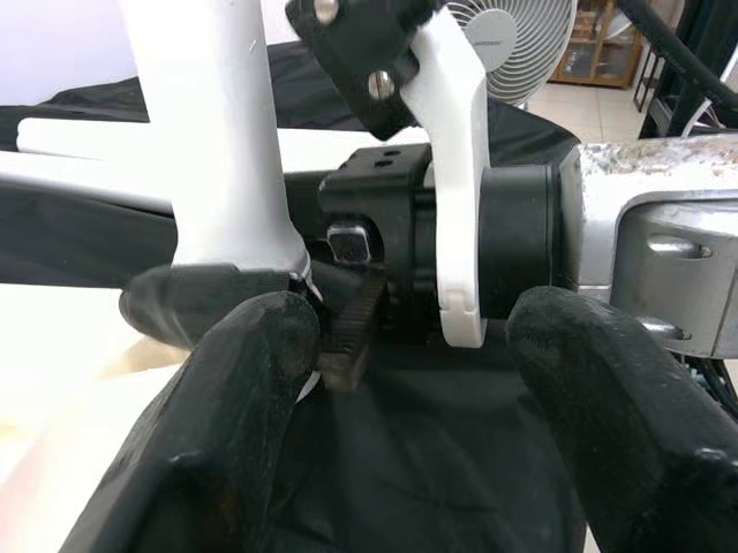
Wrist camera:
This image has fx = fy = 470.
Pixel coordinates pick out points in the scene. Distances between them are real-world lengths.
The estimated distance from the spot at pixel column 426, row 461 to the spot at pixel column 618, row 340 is 102 mm.
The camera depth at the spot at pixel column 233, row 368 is 67 mm.
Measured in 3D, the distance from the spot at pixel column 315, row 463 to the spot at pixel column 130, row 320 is 78 mm.
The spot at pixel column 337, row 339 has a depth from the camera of 121 mm.
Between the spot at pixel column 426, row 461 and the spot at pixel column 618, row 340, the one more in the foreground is the spot at pixel column 618, row 340.
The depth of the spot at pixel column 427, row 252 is 128 mm.
